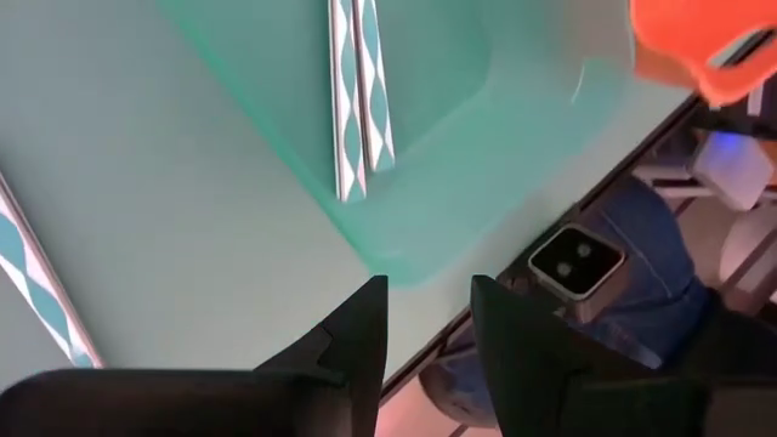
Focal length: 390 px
1. Which direction, right or left as seen in the image, should the teal-and-white handle seen at (26, 266) be nudged to get it farther from the patterned handle seen at (349, 153)?
left
2. To bring the patterned handle seen at (349, 153) toward the teal-and-white handle seen at (26, 266), should the gripper drag it leftward in the image?
yes
